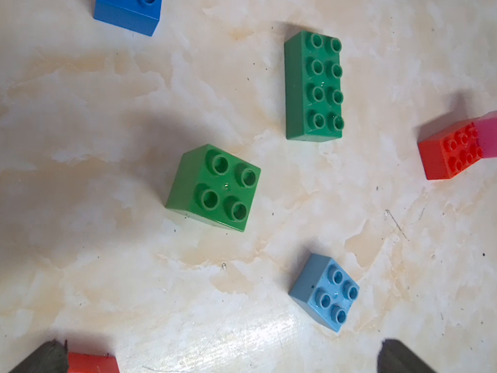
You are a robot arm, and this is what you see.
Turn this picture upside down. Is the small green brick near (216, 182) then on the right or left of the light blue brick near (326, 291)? right
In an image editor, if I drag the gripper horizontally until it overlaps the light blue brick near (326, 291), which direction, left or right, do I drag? right
